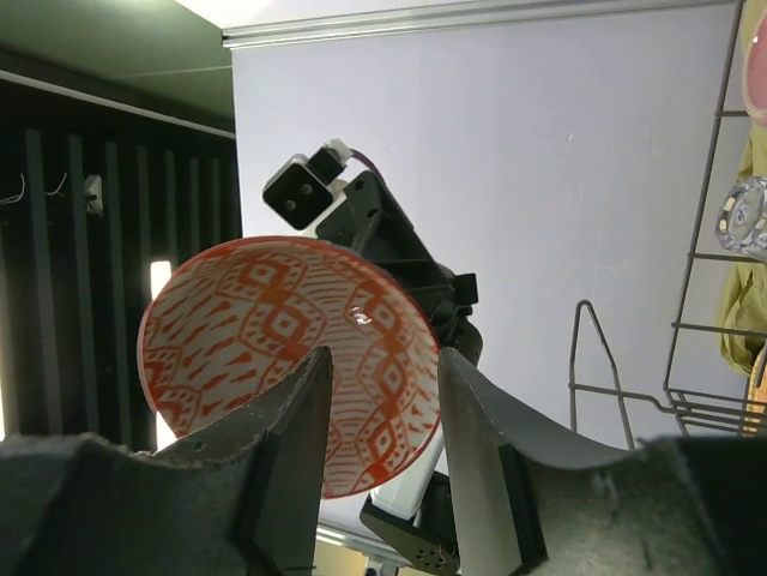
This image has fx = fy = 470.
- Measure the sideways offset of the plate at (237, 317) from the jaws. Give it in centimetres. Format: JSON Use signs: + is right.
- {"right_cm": -6.2}
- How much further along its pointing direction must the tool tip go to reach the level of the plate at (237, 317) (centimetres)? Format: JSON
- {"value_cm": 3.9}
